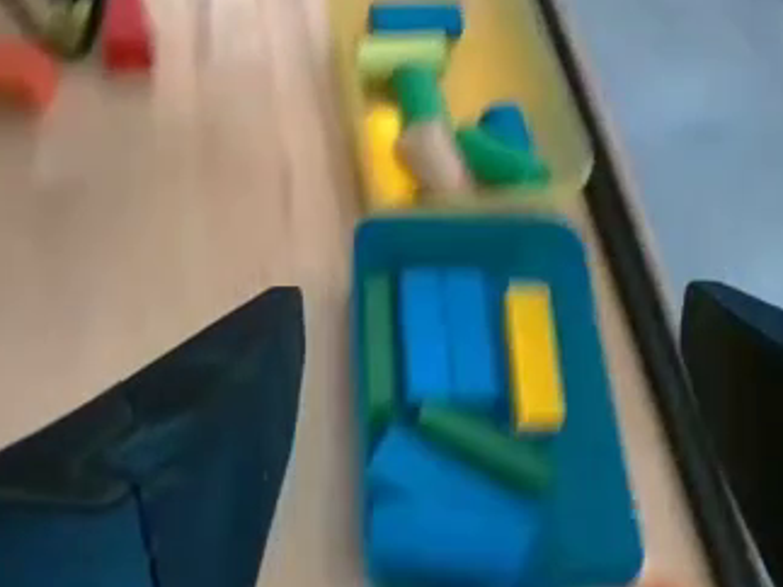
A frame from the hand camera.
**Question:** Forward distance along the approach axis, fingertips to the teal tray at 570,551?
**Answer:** The teal tray at 570,551: 20.5 cm.

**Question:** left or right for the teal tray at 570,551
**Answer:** It's right for the teal tray at 570,551.

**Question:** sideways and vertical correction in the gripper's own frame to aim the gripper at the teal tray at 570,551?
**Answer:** The gripper should go 6.9 cm to the right and 24.5 cm down.

